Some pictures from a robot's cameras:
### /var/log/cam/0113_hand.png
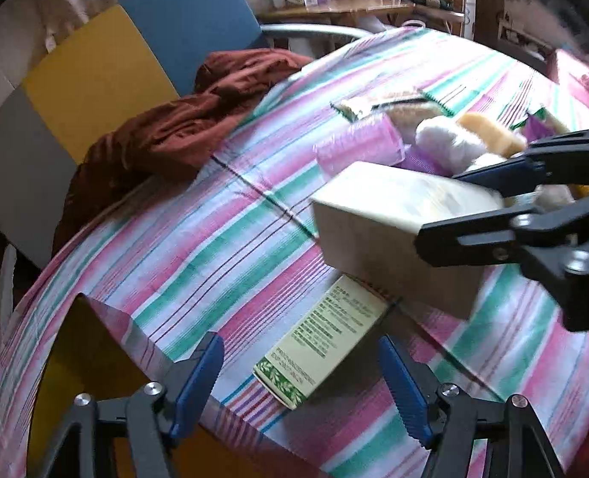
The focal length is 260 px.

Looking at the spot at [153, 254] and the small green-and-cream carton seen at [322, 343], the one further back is the spot at [153, 254].
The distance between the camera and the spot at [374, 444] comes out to 4 in.
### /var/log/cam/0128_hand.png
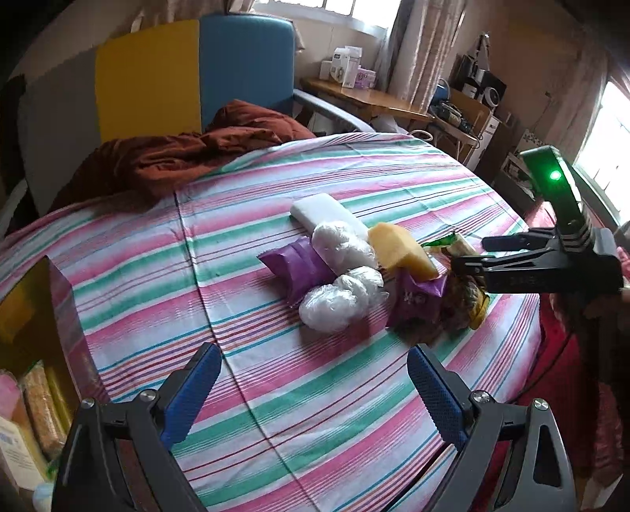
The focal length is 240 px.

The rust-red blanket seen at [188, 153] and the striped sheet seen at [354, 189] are 10 in apart.
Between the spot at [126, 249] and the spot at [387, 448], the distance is 13 in.
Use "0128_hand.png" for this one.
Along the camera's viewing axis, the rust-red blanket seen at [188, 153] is 11 in out.
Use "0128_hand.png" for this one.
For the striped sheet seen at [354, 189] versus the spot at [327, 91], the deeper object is the spot at [327, 91].
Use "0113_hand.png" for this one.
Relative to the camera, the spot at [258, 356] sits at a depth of 6 in.
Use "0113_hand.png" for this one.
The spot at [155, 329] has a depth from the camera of 7 in.
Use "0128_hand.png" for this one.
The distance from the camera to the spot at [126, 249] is 8 in.
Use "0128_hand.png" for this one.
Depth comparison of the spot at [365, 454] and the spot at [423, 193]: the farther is the spot at [423, 193].
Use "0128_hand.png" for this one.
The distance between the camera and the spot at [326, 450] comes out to 6 in.
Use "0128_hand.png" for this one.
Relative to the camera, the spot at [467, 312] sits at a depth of 8 in.
